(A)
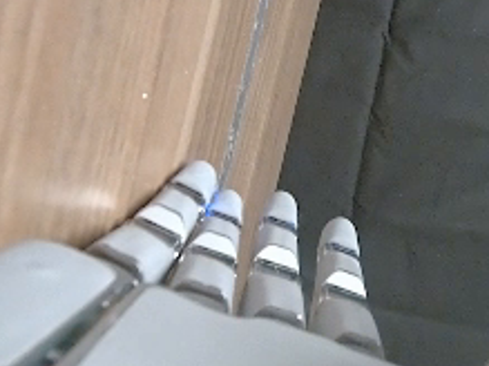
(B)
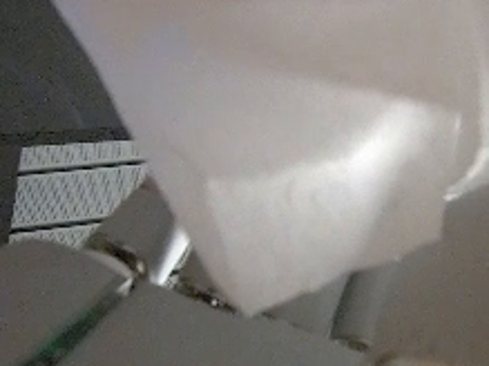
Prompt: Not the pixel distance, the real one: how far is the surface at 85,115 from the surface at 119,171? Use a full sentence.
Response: A string stretched from the surface at 85,115 to the surface at 119,171 would measure 87 centimeters.

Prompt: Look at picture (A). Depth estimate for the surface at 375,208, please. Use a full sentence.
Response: Relative to the camera, the surface at 375,208 sits at a depth of 52 centimeters.

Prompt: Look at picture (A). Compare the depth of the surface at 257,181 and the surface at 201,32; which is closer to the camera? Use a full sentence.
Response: For the surface at 257,181 versus the surface at 201,32, closer to the camera is the surface at 201,32.

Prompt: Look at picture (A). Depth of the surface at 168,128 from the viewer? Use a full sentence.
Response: The range from the camera to the surface at 168,128 is 18 centimeters.

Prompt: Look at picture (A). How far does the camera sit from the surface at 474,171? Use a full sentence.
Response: Looking through the camera, the surface at 474,171 is about 50 centimeters away.

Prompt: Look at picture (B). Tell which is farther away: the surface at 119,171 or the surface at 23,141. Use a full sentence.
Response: Out of the surface at 119,171 and the surface at 23,141, the one further from the camera is the surface at 119,171.

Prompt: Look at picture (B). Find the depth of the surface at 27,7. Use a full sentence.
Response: The camera's distance to the surface at 27,7 comes out to 69 centimeters.

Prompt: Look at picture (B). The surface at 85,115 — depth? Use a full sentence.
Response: From where the picture was taken, the surface at 85,115 is about 84 centimeters away.

